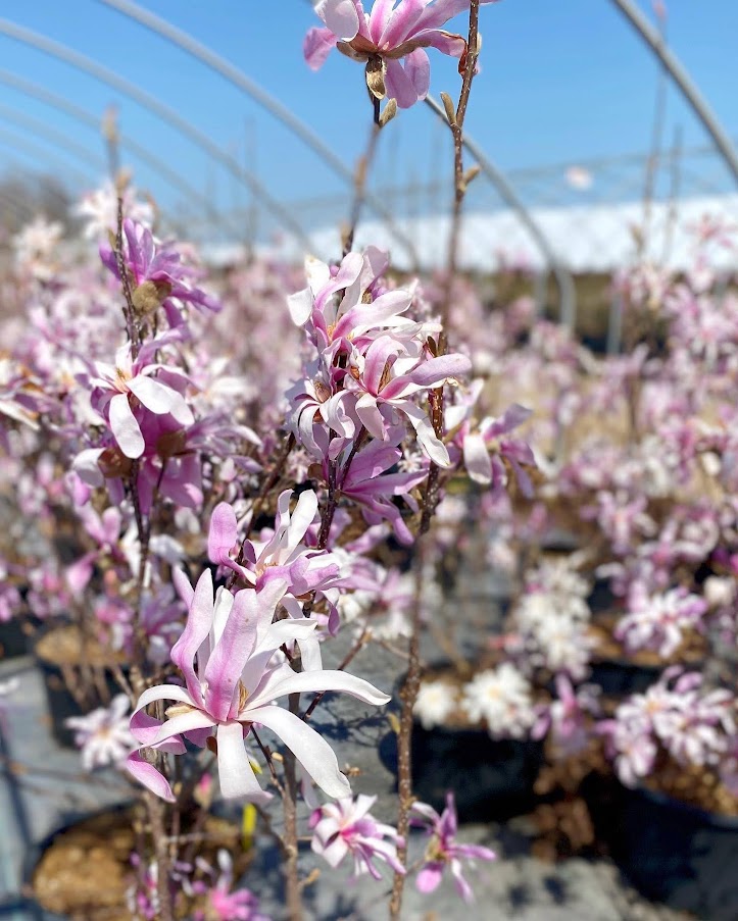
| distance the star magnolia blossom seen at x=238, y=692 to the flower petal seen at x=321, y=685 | 0.041 m |
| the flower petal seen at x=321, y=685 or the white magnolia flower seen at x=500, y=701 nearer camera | the flower petal |
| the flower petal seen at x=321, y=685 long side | 0.067 m |
